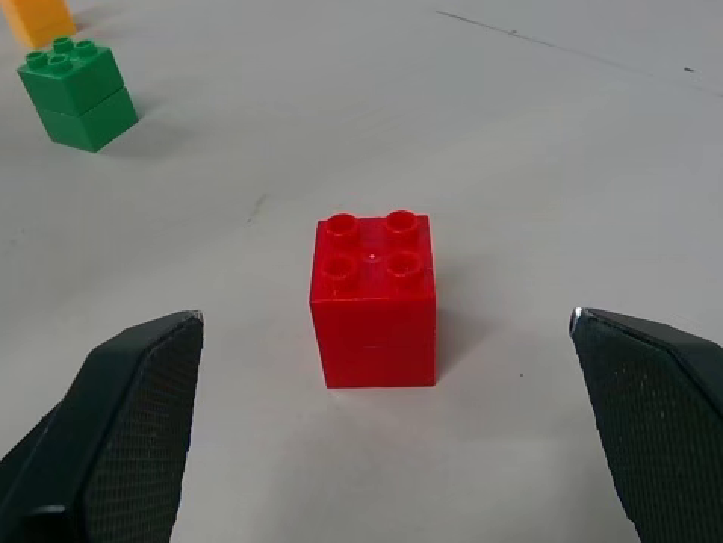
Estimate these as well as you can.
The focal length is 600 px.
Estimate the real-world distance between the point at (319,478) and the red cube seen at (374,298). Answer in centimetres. 4.5 cm
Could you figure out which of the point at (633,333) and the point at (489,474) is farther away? The point at (489,474)
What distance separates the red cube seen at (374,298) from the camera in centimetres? 14.0 cm
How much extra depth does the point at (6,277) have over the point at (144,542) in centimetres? 13.5 cm
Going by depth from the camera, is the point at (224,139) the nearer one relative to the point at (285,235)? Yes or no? No
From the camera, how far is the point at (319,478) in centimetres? 14.1 cm
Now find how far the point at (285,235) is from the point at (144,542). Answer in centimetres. 14.4 cm
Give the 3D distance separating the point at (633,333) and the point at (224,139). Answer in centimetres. 21.1 cm
